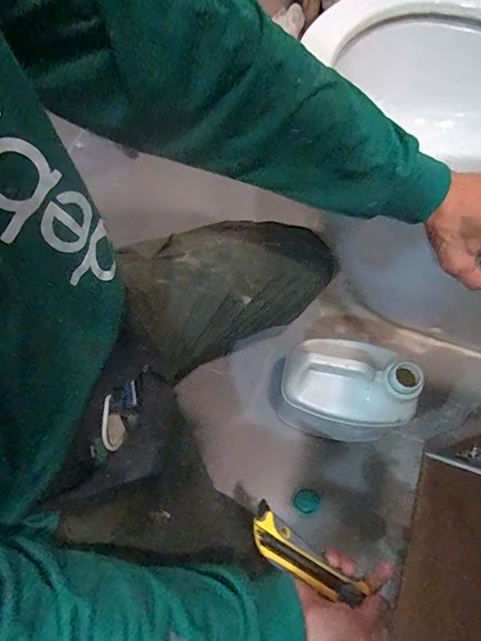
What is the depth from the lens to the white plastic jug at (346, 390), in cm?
67.8
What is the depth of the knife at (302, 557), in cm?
46.0
